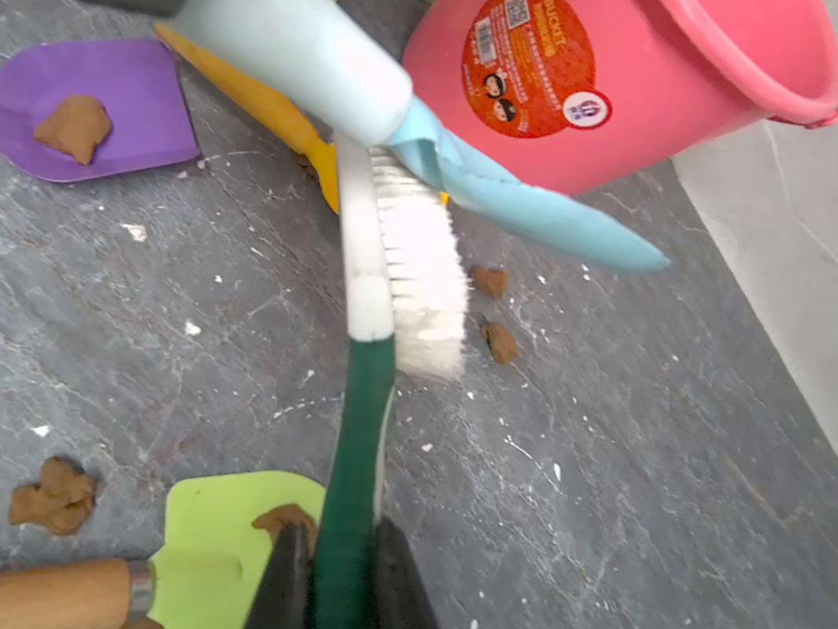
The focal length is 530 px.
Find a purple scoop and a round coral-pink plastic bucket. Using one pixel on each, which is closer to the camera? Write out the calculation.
Purple scoop: pixel (117, 71), depth ~ 26.7 cm
Round coral-pink plastic bucket: pixel (626, 21), depth ~ 23.7 cm
Compare the depths: 23.7 < 26.7
Closer: round coral-pink plastic bucket
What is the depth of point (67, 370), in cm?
22.5
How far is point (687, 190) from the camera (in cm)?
57.4
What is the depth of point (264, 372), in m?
0.266
